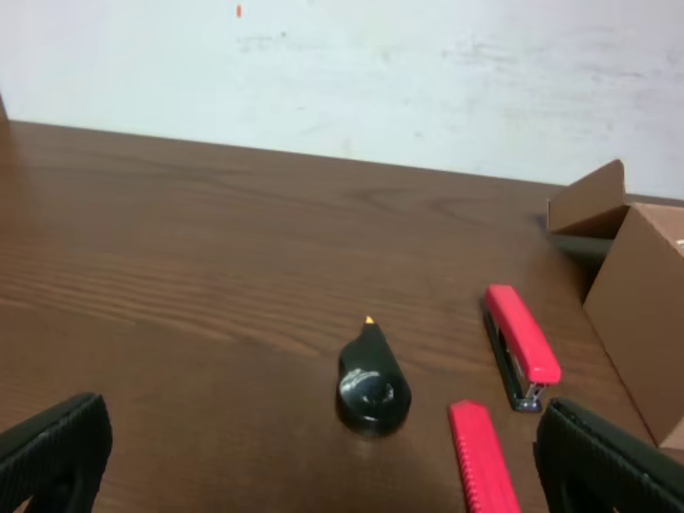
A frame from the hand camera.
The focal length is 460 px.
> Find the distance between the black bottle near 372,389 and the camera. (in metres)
0.278 metres.
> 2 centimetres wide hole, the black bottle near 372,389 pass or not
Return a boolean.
False
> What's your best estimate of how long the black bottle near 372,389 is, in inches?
2.4 inches.
